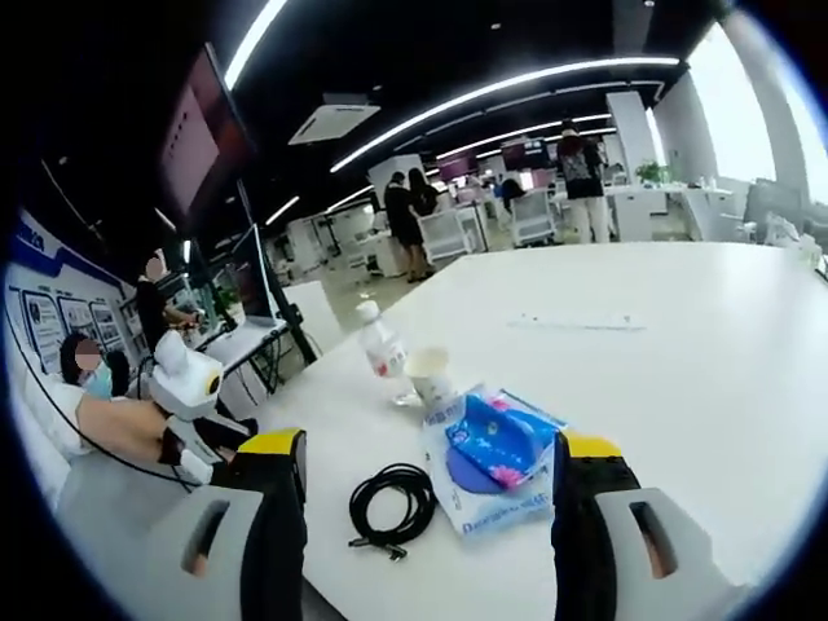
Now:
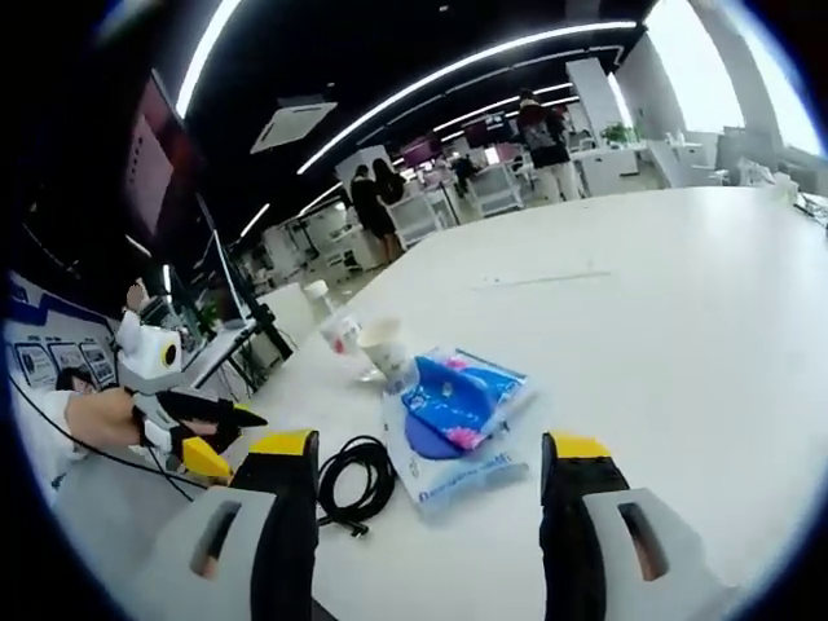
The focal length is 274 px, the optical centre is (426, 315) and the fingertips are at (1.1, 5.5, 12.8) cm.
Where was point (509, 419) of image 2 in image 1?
[546, 461]
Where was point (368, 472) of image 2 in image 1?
[408, 500]
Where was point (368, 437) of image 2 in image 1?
[408, 465]
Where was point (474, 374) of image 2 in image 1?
[518, 417]
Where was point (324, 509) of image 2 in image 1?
[358, 530]
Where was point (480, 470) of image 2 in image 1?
[521, 507]
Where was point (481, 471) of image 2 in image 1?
[522, 509]
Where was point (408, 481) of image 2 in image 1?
[451, 512]
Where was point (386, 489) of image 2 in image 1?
[425, 516]
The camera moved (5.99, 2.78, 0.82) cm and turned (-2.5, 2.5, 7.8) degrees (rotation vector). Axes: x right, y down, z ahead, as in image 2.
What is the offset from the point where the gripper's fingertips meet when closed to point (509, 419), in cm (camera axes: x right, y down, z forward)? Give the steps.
Same point in image 1: (546, 461)
Lens distortion: too large to triangulate
Depth by eye ~ 26.5 cm
Right of the camera ~ 8.7 cm
Down from the camera ~ 10.9 cm
From the fingertips = (right, down, depth) - fingertips = (8.7, 10.9, 26.5) - (1.1, 5.5, 12.8) = (7.6, 5.4, 13.7) cm
Would closing now pinch that exact spot? no
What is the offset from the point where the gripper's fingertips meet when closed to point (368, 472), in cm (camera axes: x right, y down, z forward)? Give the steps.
Same point in image 1: (408, 500)
Lens distortion: too large to triangulate
Depth by eye ~ 25.9 cm
Right of the camera ~ -6.4 cm
Down from the camera ~ 17.2 cm
From the fingertips = (right, down, depth) - fingertips = (-6.4, 17.2, 25.9) - (1.1, 5.5, 12.8) = (-7.5, 11.7, 13.1) cm
Would closing now pinch that exact spot? no
